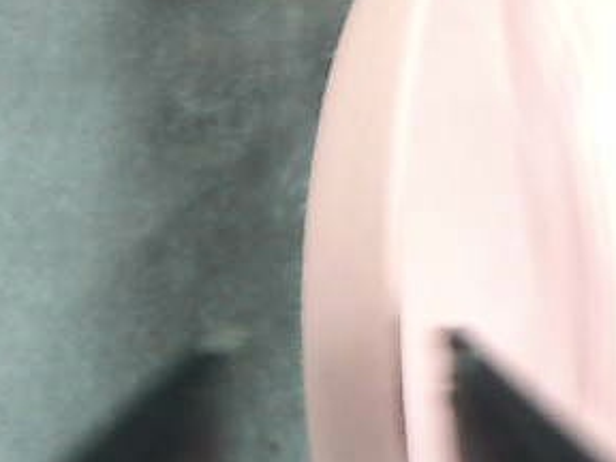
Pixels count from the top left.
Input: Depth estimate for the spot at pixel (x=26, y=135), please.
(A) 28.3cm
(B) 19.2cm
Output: A
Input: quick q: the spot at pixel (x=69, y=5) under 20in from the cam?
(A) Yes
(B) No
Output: A
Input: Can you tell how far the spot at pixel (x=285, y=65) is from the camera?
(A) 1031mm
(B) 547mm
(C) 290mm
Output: C
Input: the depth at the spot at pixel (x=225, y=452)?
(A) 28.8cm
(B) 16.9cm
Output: A
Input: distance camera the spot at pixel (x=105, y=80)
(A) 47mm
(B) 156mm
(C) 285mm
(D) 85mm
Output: C
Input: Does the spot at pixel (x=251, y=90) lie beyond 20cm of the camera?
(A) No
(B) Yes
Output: B
